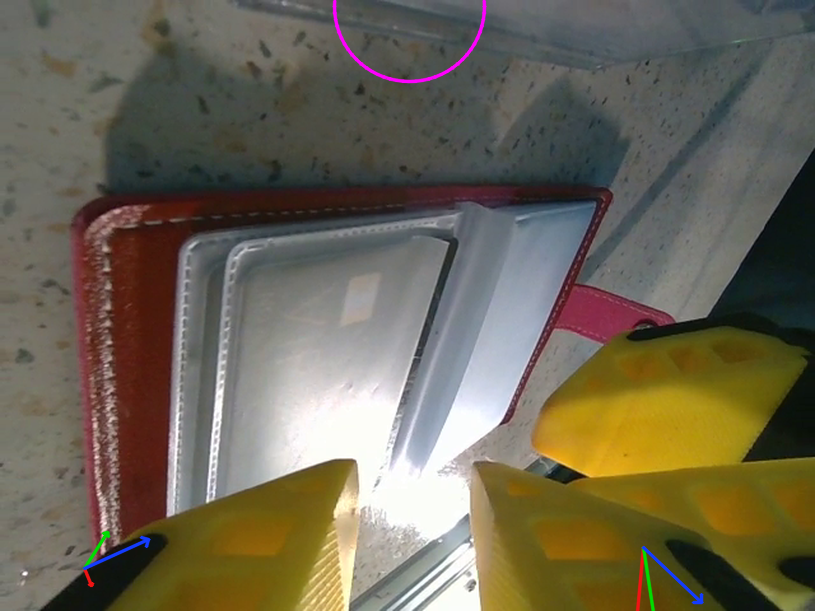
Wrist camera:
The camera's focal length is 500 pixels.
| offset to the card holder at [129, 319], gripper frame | Left by 4 cm / up by 4 cm / back by 1 cm |
